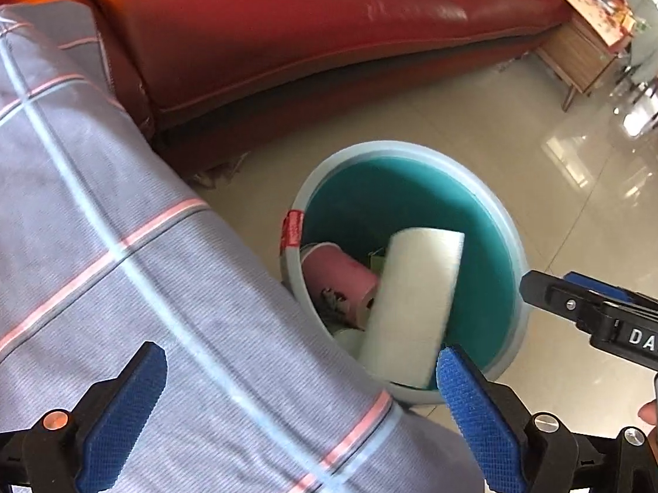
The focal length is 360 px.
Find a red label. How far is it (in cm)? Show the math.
Location: (291, 234)
Edges: (290, 247), (294, 209)
Apparent span = sqrt((294 - 290)^2 + (247 - 209)^2) = 38 px
True span: about 2.9 cm
Distance from the camera = focal length * true span / apparent span = 360 * 2.9 / 38 = 27.5 cm
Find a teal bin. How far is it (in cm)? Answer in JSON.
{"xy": [375, 189], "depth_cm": 35.7}
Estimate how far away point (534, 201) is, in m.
0.971
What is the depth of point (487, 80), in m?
1.194
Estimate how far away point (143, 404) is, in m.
0.090
